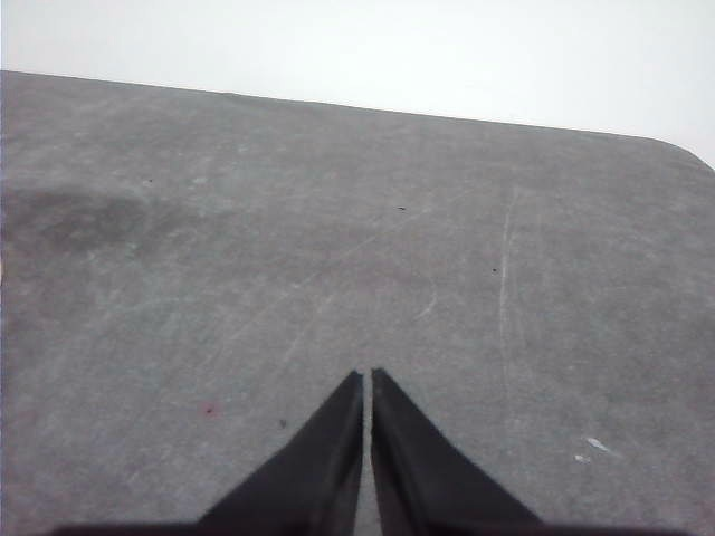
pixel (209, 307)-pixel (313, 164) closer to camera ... pixel (209, 307)
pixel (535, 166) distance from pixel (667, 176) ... 151 millimetres
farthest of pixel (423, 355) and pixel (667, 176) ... pixel (667, 176)
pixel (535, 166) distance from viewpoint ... 564 millimetres
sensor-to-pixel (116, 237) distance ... 370 millimetres
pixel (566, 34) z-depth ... 625 millimetres
